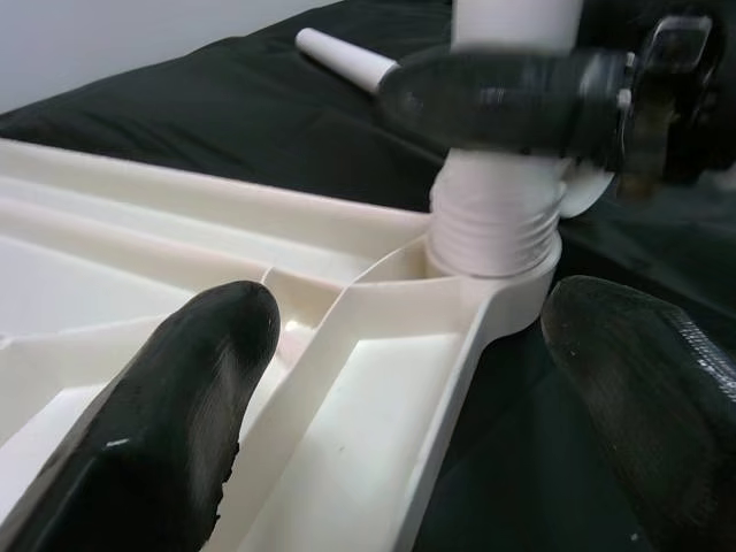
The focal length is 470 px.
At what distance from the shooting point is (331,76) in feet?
1.47

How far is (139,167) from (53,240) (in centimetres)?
6.8

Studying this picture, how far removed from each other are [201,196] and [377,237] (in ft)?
0.37

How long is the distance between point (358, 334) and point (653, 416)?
14.2cm

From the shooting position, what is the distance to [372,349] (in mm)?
200

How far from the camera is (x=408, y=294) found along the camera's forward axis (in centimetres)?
19.7

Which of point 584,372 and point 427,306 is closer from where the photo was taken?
point 584,372

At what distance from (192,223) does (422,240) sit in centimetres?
14.9

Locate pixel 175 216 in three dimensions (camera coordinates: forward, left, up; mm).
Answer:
(291, 123, 36)

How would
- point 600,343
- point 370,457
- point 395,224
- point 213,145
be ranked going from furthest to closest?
point 213,145
point 395,224
point 370,457
point 600,343

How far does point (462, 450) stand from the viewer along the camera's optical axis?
17.3 cm

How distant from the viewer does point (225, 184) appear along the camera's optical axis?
10.32 inches

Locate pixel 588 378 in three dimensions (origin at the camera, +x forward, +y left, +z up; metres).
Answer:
(0.083, -0.038, -0.019)

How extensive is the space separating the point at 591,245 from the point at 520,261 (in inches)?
3.51

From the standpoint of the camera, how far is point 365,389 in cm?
18.5

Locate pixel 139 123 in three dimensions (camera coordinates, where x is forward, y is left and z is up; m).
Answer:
(0.403, 0.201, 0.130)

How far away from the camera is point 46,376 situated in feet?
0.64

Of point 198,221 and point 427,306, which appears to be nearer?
point 427,306

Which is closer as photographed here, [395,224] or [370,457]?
[370,457]

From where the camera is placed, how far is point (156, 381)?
0.06 metres

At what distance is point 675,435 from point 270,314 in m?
0.07

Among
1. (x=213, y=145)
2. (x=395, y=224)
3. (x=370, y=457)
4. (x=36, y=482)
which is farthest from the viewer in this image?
(x=213, y=145)

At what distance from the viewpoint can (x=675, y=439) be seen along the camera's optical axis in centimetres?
6.3
